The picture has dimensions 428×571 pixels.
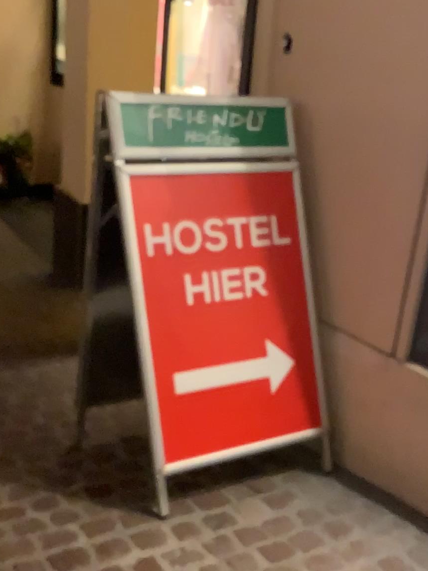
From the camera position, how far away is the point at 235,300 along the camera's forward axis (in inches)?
94.3

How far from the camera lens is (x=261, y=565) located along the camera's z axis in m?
2.00

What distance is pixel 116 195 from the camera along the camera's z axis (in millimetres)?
2250

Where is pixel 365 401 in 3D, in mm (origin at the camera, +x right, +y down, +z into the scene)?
(473, 359, 2452)

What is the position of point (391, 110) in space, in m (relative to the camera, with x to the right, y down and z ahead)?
(0.50, -0.49, 2.28)

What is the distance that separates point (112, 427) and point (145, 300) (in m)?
0.74

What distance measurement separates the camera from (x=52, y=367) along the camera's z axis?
3314 mm

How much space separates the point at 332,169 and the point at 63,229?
2532 mm

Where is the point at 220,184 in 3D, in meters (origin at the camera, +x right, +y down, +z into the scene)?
(0.02, -0.30, 2.38)

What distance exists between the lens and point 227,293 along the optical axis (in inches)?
93.9

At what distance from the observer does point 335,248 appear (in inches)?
98.7

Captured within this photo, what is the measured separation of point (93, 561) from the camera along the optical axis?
6.61 feet

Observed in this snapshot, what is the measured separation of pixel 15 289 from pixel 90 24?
148cm

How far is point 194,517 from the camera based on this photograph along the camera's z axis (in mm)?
2238

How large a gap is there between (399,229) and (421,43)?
505 mm

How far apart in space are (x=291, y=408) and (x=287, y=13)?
127 centimetres

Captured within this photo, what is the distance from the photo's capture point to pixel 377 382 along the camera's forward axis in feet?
7.90
